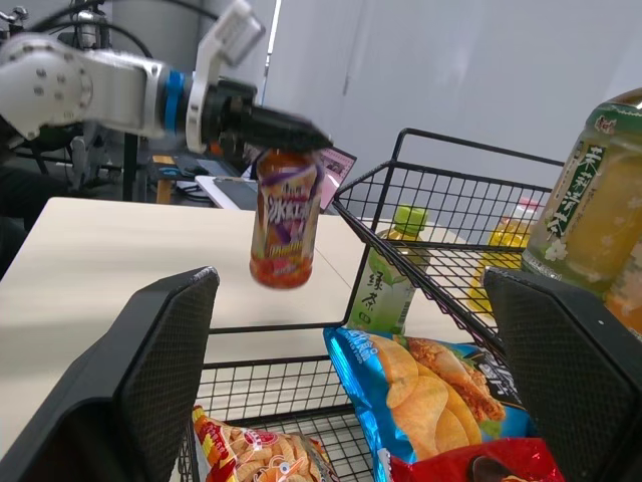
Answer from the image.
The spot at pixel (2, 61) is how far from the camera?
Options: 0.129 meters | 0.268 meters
0.268 meters
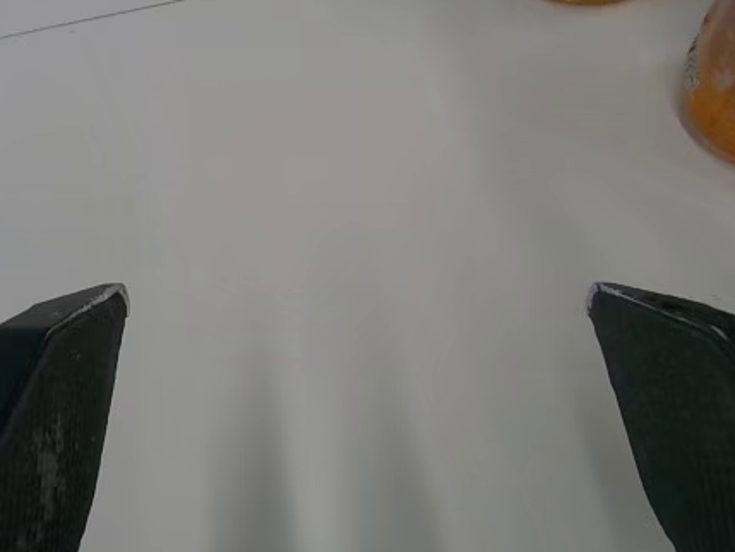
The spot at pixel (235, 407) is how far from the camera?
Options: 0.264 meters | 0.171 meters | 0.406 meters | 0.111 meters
0.171 meters
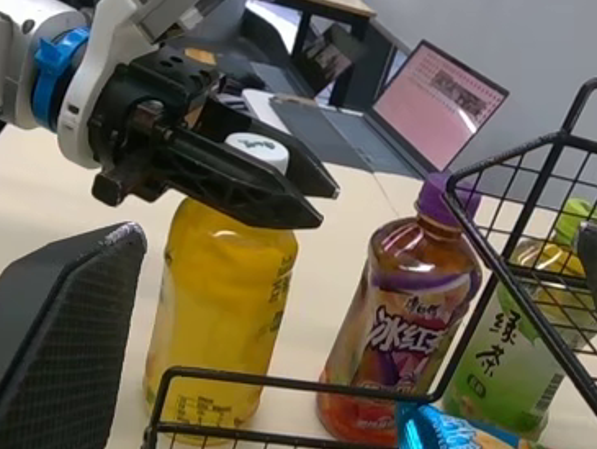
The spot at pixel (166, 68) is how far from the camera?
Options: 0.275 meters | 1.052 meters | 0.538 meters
0.275 meters
